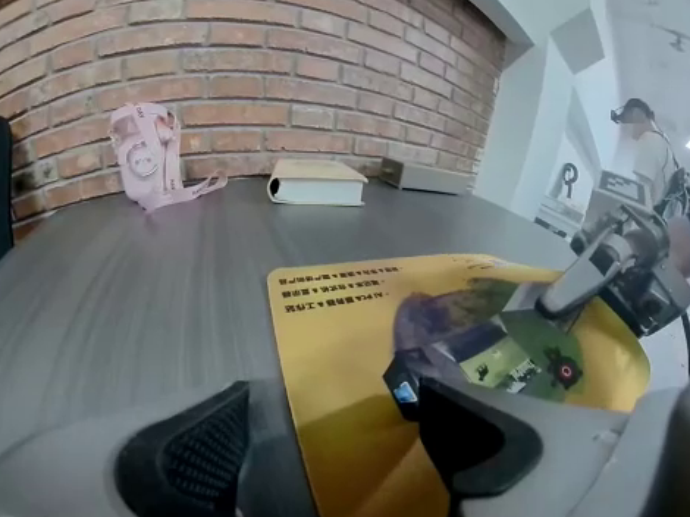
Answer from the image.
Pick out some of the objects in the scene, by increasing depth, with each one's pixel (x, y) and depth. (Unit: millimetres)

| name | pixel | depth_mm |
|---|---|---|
| white book | [292, 181] | 333 |
| gray box | [400, 175] | 521 |

